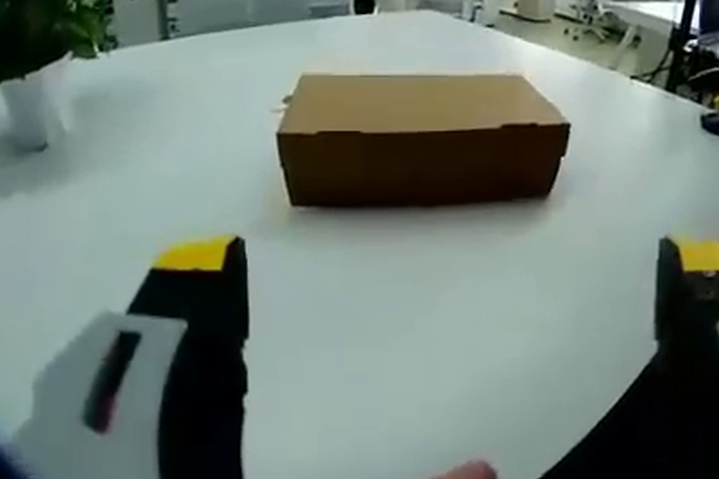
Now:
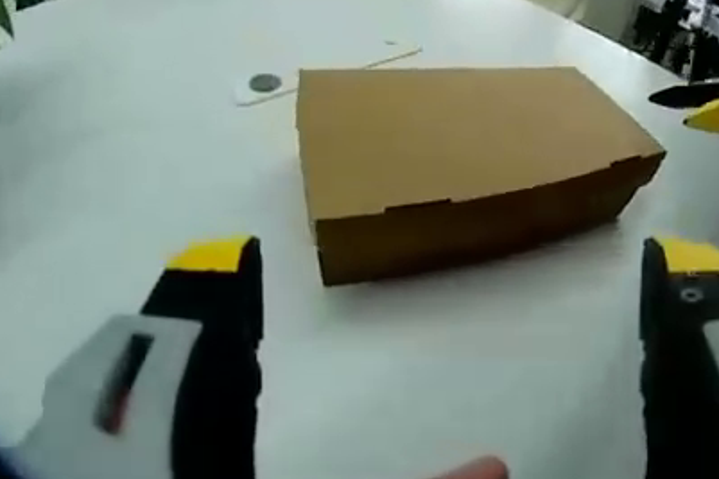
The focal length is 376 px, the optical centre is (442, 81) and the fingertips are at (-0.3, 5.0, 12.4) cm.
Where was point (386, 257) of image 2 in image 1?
[331, 182]
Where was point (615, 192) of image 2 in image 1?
[533, 163]
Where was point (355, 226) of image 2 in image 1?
[301, 146]
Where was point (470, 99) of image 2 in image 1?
[414, 89]
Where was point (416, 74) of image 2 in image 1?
[388, 77]
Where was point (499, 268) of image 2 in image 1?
[439, 214]
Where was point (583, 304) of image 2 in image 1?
[511, 253]
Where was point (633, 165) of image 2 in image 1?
[533, 133]
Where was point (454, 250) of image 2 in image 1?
[385, 188]
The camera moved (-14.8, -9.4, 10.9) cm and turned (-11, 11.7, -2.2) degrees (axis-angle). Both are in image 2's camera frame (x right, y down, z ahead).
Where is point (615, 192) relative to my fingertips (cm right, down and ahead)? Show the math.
Same point in image 1: (533, 163)
Lens distortion: too large to triangulate
Estimated depth ≈ 31.1 cm
Right of the camera ≈ 16.0 cm
Down from the camera ≈ 10.3 cm
Offset = (right, down, depth) - fingertips = (16.0, 10.3, 31.1) - (-0.3, 5.0, 12.4) = (16.3, 5.3, 18.7) cm
Between the fingers? no
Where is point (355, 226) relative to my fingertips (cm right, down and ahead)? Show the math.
Same point in image 1: (301, 146)
Lens distortion: small
Corrected for the turn = (301, 146) rotated by (11, -11.7, 2.2) degrees = (206, 68)
Parallax in y = 68 - 226 = -158 px
Pixels from centre = 68 - 81 = -13 px
Depth = (focal length × move down - pixels from centre × move ahead) / parallax = (376 × (-9.4) - (-13) × 10.9) / (-158) = (-3534.4 - (-141.7)) / (-158) = -3392.7 / (-158) = 21.5 cm
Right of the camera ≈ -5.3 cm
Down from the camera ≈ 9.0 cm
Offset = (right, down, depth) - fingertips = (-5.3, 9.0, 21.5) - (-0.3, 5.0, 12.4) = (-5.0, 4.0, 9.1) cm
Between the fingers? no
